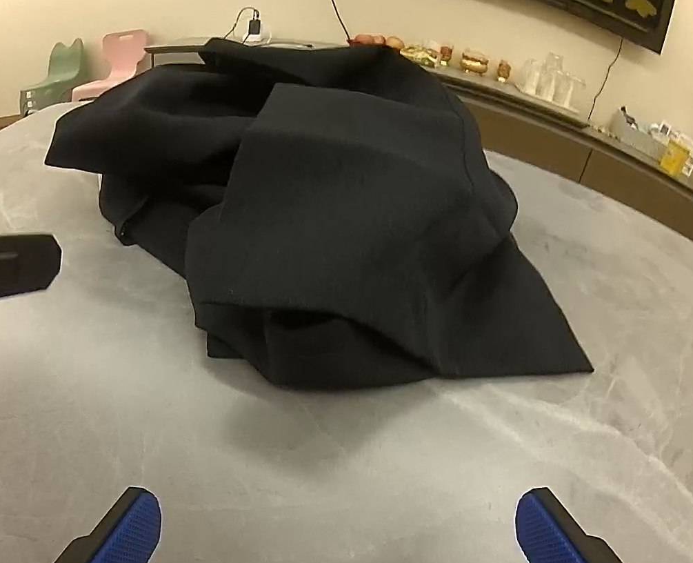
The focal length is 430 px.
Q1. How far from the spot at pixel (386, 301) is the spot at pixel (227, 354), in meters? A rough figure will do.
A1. roughly 0.08 m

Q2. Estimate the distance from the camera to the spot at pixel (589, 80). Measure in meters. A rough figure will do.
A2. roughly 1.48 m

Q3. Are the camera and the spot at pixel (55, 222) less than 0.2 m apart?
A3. no

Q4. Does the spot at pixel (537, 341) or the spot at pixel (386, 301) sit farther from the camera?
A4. the spot at pixel (537, 341)

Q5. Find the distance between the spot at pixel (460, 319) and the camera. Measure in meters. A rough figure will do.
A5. roughly 0.20 m

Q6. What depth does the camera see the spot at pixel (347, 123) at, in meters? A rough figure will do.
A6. roughly 0.18 m

